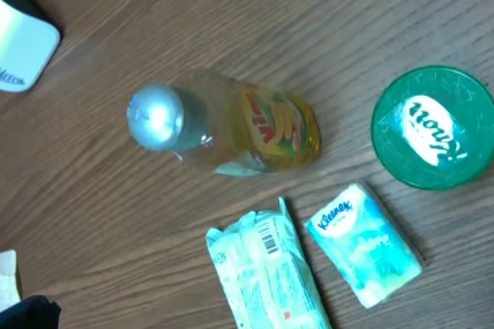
Which side of the photo is the lid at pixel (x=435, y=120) on, right or left?
Right.
After a vertical flip (top swapped with bottom), which half of the image would the lid be in, left or right?
Right.
If two balls were rolled at equal speed straight from the camera, one to the lid and one to the snack packet at pixel (x=255, y=251), which object would be hit later, the lid or the snack packet at pixel (x=255, y=251)?
The snack packet.
From the camera's view, which of right or left makes the statement 'the shiny silver cap at pixel (x=165, y=117) lies to the ___ of the snack packet at pixel (x=255, y=251)' true?
Left.
In a horizontally flipped copy of this photo, which side of the snack packet at pixel (x=255, y=251) would the shiny silver cap at pixel (x=165, y=117) be on: left or right?
Right.
With image rows numbered from the top starting at zero, is the row number of the lid larger than that of the snack packet at pixel (x=255, y=251)?
No.
